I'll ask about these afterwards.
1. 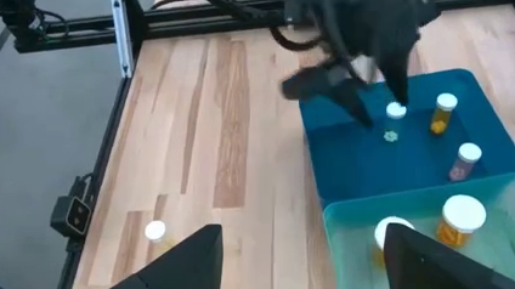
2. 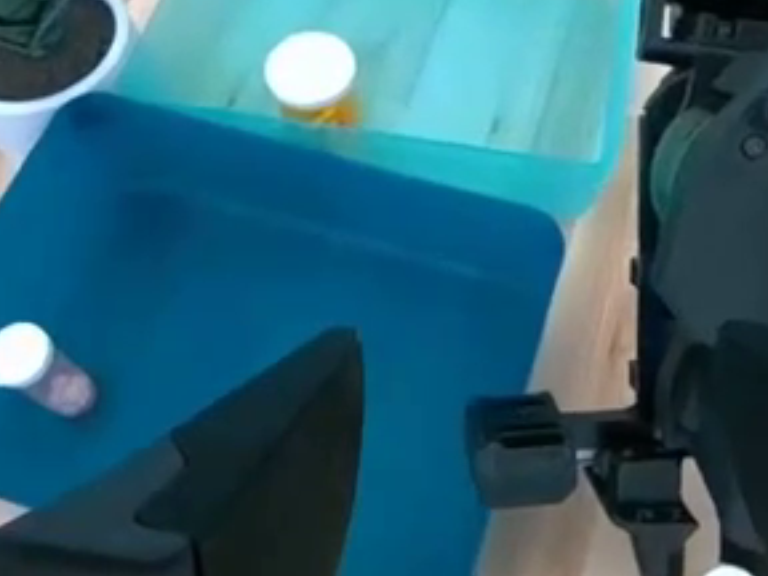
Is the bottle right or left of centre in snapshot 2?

left

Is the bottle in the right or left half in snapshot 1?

right

